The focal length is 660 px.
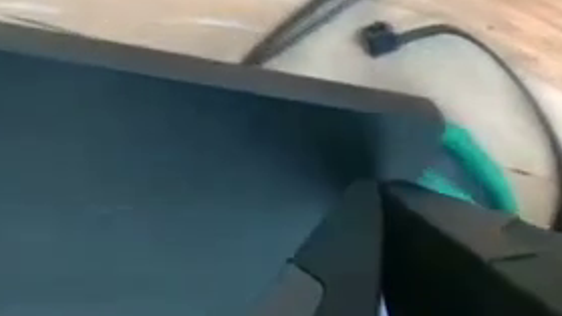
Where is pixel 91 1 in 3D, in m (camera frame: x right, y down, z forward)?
(-0.040, -0.034, 0.138)

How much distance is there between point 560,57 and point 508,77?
0.049 ft

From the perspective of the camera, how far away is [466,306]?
0.065m

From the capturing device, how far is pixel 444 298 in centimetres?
7.0

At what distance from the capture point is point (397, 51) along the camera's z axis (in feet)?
0.509

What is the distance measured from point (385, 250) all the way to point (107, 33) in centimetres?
8.5

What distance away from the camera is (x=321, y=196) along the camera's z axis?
0.401ft

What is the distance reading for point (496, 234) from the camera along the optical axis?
75 mm

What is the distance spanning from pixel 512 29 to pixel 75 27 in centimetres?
10.3

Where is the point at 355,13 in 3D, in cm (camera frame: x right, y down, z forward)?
(1.7, -3.4, 14.8)

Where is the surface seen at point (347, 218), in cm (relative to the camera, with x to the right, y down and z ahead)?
(0.9, 0.8, 8.9)

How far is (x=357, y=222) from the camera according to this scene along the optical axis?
0.285 feet

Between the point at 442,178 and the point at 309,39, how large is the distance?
4.7cm

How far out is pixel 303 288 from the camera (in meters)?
0.070

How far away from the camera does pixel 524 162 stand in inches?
6.98

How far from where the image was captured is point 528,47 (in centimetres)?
16.0

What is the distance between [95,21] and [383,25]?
0.064 meters
